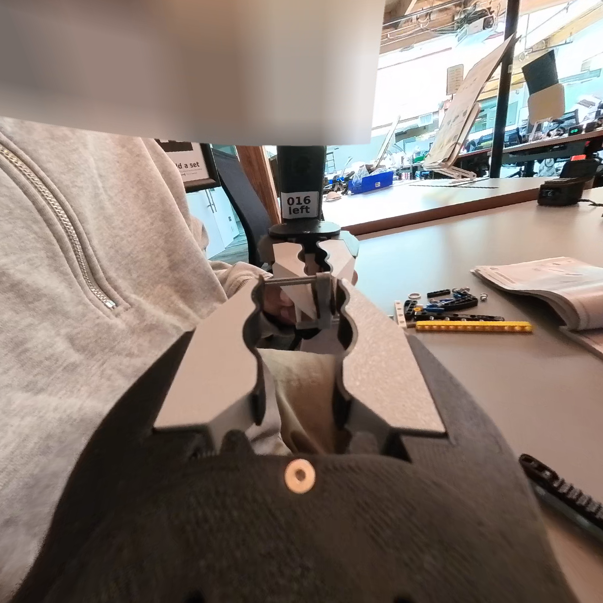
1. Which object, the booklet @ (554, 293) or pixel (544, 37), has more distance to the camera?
pixel (544, 37)
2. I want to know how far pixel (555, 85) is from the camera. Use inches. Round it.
75 inches
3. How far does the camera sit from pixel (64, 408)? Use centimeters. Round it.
13 centimeters
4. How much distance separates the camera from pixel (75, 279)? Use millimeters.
161 millimeters
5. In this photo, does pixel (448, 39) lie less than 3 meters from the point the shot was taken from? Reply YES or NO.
NO
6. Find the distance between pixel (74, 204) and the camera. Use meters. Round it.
0.17 meters
